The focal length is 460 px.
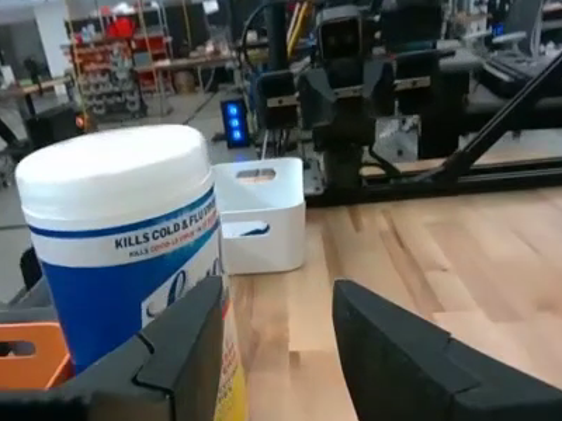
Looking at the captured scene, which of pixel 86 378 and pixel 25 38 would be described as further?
pixel 25 38

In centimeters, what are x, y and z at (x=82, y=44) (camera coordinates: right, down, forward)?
(-212.2, -177.8, 467.8)

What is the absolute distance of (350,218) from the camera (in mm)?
635

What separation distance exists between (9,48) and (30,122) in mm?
1156

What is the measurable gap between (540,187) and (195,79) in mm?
4884

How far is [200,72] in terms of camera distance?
5110 mm

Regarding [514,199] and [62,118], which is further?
[62,118]

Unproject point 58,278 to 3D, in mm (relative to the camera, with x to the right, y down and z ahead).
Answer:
(-115, 35, 224)

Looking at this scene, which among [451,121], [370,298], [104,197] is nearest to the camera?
[370,298]

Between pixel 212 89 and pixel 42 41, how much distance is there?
1.868 meters

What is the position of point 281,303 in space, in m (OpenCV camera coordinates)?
(0.000, 0.094, 0.461)

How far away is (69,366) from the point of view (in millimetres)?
266

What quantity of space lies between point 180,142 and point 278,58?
2.701 feet

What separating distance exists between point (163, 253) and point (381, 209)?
0.472m

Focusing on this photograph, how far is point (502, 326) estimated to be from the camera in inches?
15.76

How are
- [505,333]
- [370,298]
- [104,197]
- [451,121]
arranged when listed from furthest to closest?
[451,121]
[505,333]
[104,197]
[370,298]

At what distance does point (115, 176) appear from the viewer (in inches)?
8.10

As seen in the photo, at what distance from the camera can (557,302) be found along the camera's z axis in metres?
0.426

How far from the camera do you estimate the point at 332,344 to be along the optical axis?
1.300 ft

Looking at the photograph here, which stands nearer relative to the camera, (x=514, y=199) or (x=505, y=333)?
(x=505, y=333)

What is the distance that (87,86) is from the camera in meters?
4.782

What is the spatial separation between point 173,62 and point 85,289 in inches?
201.85

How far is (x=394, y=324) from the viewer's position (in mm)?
82
